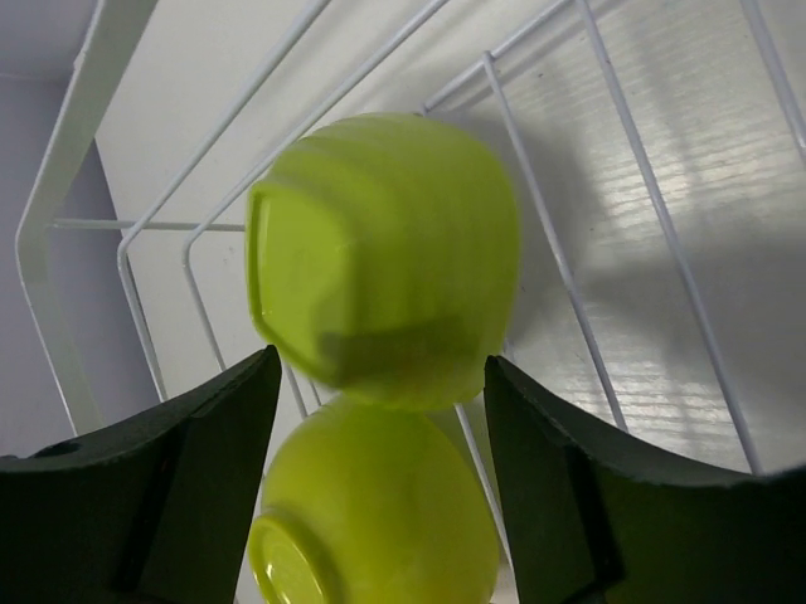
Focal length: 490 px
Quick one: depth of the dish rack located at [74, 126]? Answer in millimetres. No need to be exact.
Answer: 125 mm
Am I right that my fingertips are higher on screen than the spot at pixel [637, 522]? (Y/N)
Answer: Y
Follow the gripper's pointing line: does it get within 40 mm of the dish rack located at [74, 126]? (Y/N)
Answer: N
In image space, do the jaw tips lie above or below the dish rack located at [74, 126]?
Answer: below
